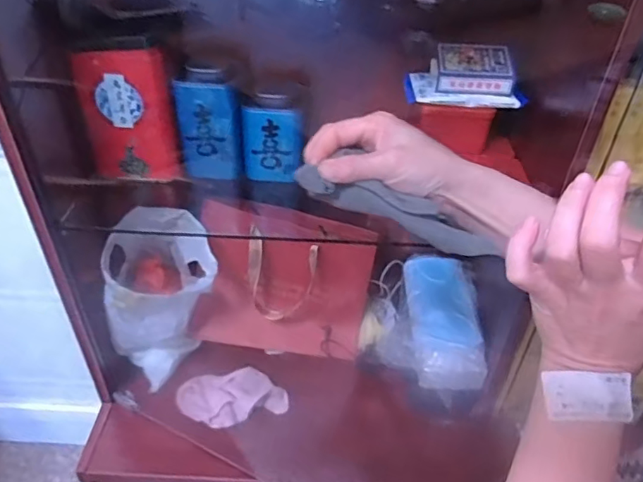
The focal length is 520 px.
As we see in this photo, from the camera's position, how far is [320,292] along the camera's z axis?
0.88 metres

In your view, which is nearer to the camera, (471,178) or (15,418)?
(471,178)

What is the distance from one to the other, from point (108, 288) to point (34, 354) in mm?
572

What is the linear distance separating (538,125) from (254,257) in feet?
1.43

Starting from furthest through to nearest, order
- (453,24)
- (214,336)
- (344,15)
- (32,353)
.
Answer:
(453,24), (344,15), (32,353), (214,336)

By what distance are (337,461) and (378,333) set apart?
703mm

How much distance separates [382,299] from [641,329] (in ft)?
2.02

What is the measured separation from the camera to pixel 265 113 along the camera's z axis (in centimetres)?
67.5

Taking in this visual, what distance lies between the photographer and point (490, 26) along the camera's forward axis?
2072 millimetres

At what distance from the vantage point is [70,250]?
2.194 feet

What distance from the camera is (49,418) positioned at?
131.2 cm

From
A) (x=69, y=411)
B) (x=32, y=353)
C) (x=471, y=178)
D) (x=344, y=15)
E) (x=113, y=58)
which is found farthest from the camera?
(x=344, y=15)

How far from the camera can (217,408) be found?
31.62 inches

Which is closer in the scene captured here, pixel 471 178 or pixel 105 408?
pixel 471 178

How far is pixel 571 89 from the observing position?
1361 mm

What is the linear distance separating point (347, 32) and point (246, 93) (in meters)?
1.36

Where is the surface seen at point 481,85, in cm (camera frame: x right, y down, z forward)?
(19.6, -19.0, 64.1)

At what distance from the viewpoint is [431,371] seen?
764 mm

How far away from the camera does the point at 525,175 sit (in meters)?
0.68

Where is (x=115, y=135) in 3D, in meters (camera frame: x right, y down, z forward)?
(-0.271, -0.138, 0.688)

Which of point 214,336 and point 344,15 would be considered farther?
point 344,15

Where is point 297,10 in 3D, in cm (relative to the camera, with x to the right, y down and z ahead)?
(-8.3, -80.4, 182.9)

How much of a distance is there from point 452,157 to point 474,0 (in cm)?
197.6
